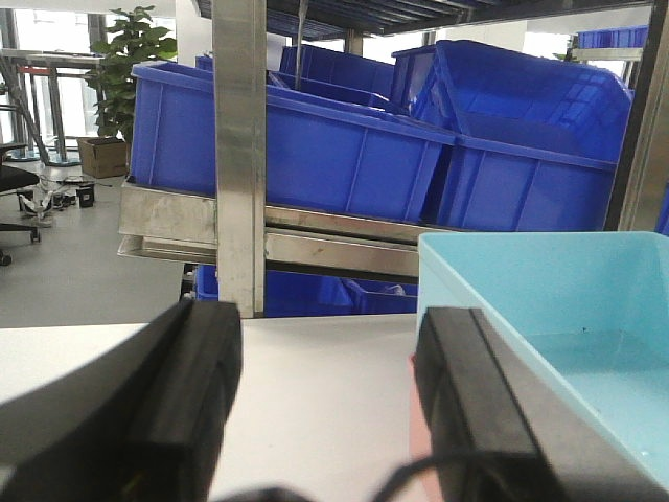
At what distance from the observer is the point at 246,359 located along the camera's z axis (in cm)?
61.3

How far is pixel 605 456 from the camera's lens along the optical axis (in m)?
0.069

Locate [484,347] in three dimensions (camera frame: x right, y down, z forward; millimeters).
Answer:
(30, 22, 97)

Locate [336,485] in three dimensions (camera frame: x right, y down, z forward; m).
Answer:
(0.012, 0.220, 0.443)

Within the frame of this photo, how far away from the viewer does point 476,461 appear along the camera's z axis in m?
0.073

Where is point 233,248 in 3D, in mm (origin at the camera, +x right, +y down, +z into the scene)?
(-115, 27, 672)

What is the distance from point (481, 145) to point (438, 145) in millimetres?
65

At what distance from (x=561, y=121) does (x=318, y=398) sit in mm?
875

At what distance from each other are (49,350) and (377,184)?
0.481 meters

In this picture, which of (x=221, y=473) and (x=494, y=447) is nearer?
(x=494, y=447)

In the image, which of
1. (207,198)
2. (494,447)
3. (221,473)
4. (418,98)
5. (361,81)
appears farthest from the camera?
(361,81)

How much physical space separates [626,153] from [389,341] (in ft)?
1.520

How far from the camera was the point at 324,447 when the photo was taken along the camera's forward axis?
1.588 ft

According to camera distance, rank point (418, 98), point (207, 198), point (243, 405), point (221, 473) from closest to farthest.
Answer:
point (221, 473), point (243, 405), point (207, 198), point (418, 98)

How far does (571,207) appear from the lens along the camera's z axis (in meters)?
0.849

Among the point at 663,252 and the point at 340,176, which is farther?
the point at 340,176

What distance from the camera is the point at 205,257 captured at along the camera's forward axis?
2.379 ft

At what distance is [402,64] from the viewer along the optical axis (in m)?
1.397

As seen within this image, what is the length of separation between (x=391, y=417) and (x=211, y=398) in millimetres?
476

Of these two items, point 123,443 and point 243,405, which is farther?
point 243,405

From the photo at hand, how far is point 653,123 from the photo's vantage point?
747 millimetres

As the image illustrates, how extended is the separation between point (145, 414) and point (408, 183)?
73.2cm

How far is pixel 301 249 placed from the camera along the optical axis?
0.709 metres
